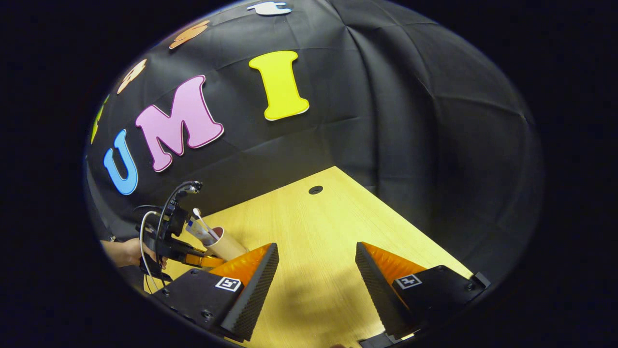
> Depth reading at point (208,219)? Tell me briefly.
From where the picture was taken, point (208,219) is about 553 millimeters away.
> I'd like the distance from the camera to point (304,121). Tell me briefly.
The estimated depth of point (304,121) from the camera is 542 millimeters.
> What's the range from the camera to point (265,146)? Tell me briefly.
The range from the camera to point (265,146) is 546 millimeters.
